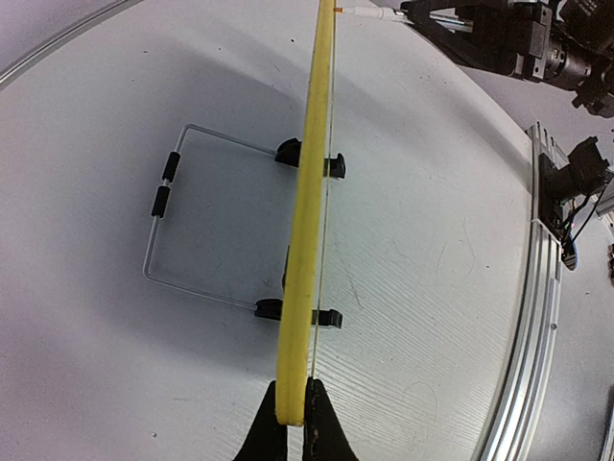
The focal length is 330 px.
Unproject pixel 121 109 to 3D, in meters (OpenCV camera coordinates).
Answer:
(-0.183, -0.118, 0.289)

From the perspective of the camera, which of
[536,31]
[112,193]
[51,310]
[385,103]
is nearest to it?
[536,31]

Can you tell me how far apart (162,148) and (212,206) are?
7.9cm

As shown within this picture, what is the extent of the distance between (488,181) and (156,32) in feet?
1.749

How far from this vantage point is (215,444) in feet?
0.701

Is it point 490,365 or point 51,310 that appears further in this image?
point 490,365

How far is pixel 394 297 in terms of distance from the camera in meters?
0.320

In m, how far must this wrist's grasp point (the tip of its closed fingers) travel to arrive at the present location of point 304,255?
0.053

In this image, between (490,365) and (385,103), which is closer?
(490,365)

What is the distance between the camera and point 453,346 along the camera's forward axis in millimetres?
323

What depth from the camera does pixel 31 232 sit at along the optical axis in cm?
21.8

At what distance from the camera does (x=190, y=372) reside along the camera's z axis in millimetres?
229

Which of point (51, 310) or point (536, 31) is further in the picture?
point (51, 310)

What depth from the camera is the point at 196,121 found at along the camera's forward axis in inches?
12.38

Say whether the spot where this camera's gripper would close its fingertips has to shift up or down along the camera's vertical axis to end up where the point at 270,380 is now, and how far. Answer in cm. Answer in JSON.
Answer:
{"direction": "down", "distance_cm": 7.7}

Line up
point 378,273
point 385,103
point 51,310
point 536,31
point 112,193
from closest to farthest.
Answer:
point 536,31
point 51,310
point 112,193
point 378,273
point 385,103

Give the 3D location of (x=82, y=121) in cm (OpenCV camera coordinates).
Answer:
(-21.8, -10.4, 27.0)

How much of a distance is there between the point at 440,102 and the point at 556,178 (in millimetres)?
283

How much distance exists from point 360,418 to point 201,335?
0.161 meters

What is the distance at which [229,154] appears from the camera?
31.3 centimetres

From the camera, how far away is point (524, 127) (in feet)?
2.059

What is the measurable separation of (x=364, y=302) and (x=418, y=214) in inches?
5.38

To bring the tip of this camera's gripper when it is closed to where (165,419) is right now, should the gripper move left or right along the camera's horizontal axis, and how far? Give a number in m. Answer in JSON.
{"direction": "left", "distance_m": 0.104}

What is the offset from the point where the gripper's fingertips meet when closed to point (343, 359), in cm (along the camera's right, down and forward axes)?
(4.1, 7.0, 18.4)

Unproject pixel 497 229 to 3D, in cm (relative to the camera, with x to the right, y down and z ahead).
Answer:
(29.6, 0.7, 42.5)

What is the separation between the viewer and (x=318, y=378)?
0.864ft
